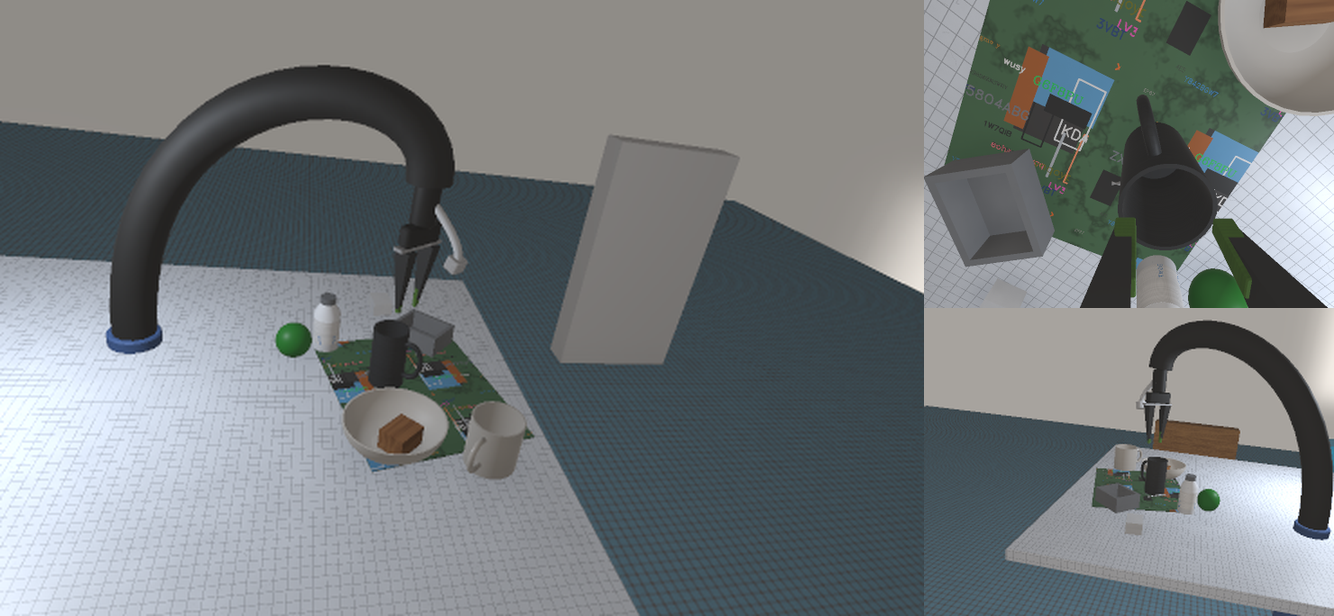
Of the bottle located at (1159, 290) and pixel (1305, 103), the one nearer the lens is pixel (1305, 103).
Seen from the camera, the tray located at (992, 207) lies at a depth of twenty-nine centimetres.
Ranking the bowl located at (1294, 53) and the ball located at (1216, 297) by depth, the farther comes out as the ball.
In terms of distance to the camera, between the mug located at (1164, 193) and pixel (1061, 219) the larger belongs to pixel (1061, 219).
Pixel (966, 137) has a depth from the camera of twenty-seven centimetres.
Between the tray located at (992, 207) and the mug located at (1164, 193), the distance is nineteen centimetres.
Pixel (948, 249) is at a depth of thirty-two centimetres.
